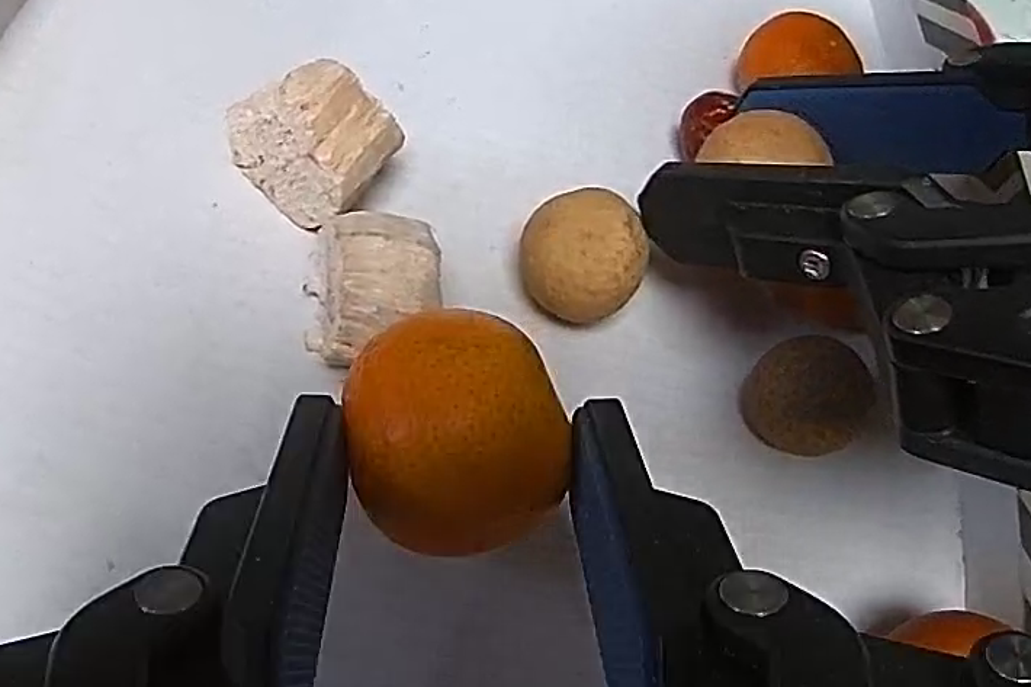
the orange at (452,416) observed depth:
0.11m.
the orange at (452,416) width estimate:
0.03m.
